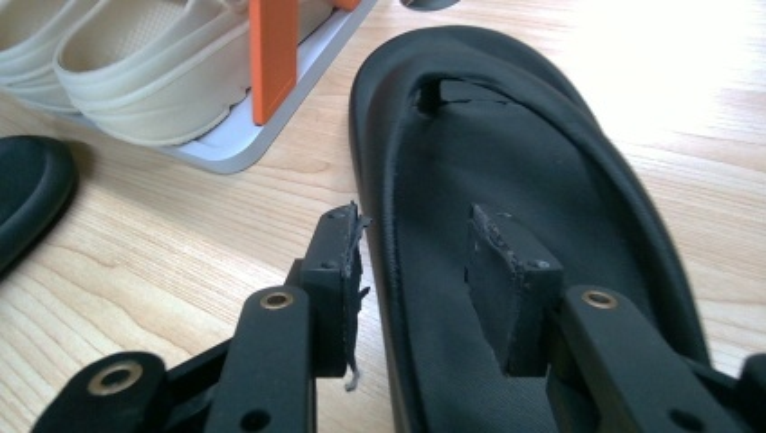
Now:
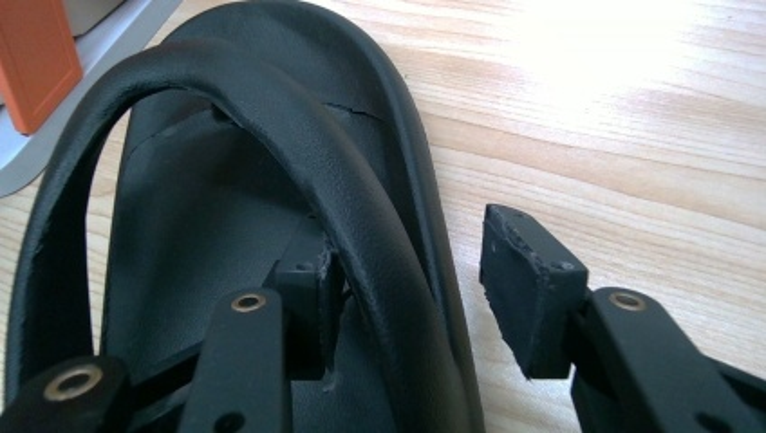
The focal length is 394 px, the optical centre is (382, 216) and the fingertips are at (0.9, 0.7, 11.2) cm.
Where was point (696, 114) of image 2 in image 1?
out of view
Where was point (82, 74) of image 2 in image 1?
[295, 82]
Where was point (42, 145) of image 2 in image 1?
[269, 132]
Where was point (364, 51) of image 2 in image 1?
[538, 60]
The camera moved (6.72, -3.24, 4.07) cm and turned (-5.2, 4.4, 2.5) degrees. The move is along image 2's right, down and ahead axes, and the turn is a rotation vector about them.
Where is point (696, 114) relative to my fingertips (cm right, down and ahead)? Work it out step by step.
In image 1: out of view, so can't triangulate
Estimated depth: about 14.4 cm
Right of the camera = (x - centre x) * depth / focal length = (696 - 382) * 14.4 / 394 = 11.5 cm
Down from the camera = (y - centre y) * depth / focal length = (114 - 216) * 14.4 / 394 = -3.7 cm
From the fingertips = (right, down, depth) - fingertips = (11.5, -3.7, 14.4) - (0.9, 0.7, 11.2) = (10.6, -4.4, 3.2) cm
Between the fingers? no
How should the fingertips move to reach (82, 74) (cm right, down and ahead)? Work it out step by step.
In image 1: (295, 82)
Lens distortion: small
Corrected for the turn = (295, 82) rotated by (5.2, -4.4, -2.5) degrees = (252, 42)
Disparity in x = 252 - 82 = 170 px
Pixels from centre = 252 - 382 = -130 px
Depth = (focal length * move right - pixels from centre * move ahead) / disparity = (394 * 6.72 - (-130) * 4.07) / 170 = (2647.68 - (-529.1)) / 170 = 3176.78 / 170 = 18.7 cm
Right of the camera: about -14.4 cm
Down from the camera: about -6.8 cm
From the fingertips = (right, down, depth) - fingertips = (-14.4, -6.8, 18.7) - (0.9, 0.7, 11.2) = (-15.3, -7.5, 7.5) cm
Between the fingers? no
